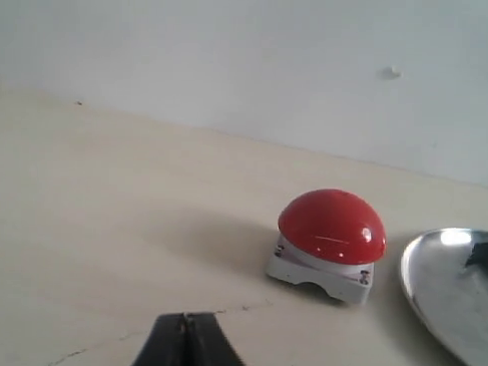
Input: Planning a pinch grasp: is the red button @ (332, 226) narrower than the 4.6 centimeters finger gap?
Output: no
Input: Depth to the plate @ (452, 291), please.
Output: ~45.4 centimeters
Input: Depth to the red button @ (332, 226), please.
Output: ~40.6 centimeters
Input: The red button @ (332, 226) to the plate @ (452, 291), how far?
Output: ~14.5 centimeters
